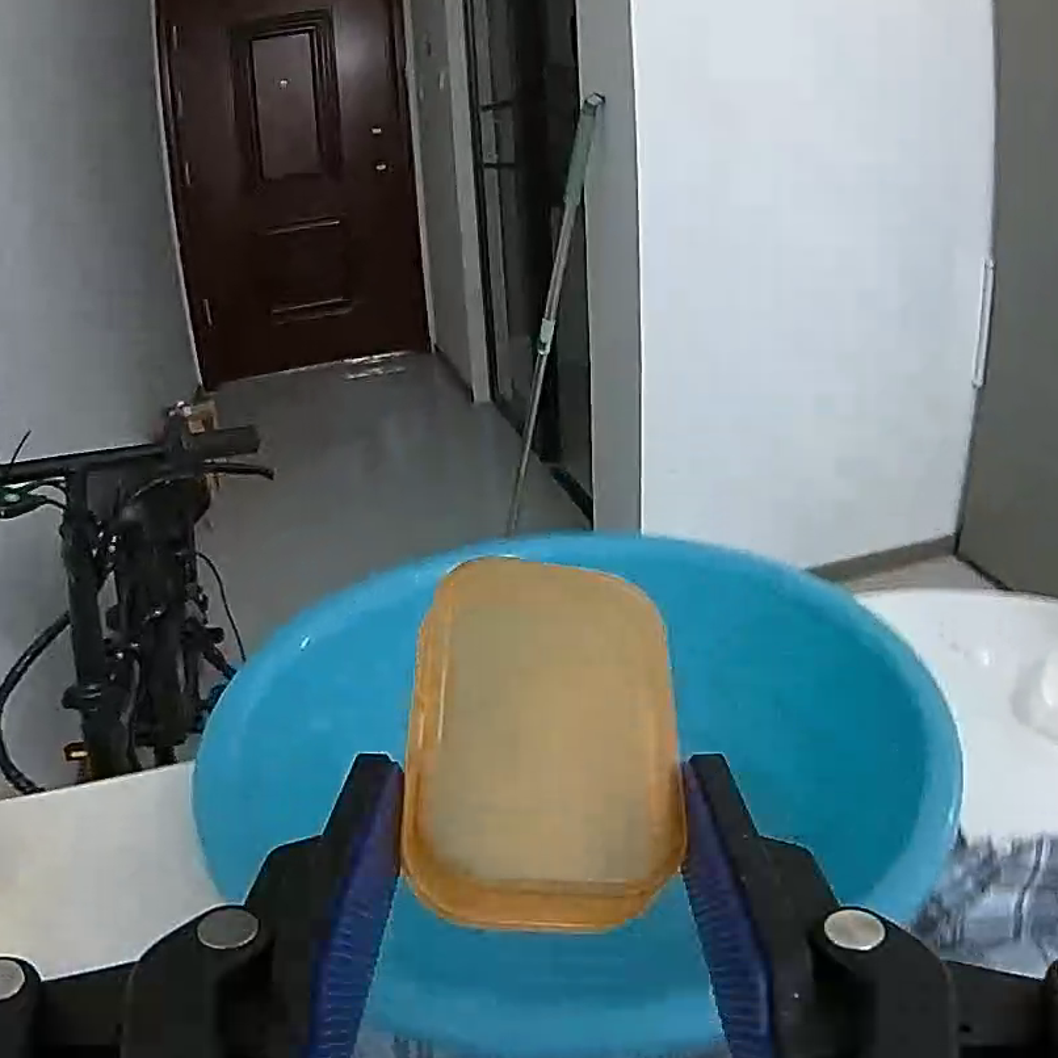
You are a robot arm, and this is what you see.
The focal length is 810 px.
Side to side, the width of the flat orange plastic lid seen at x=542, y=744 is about 1.6 in.
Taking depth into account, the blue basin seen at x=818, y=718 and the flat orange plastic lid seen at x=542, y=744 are 13.2 in apart.
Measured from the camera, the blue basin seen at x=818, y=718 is 16.2 in away.
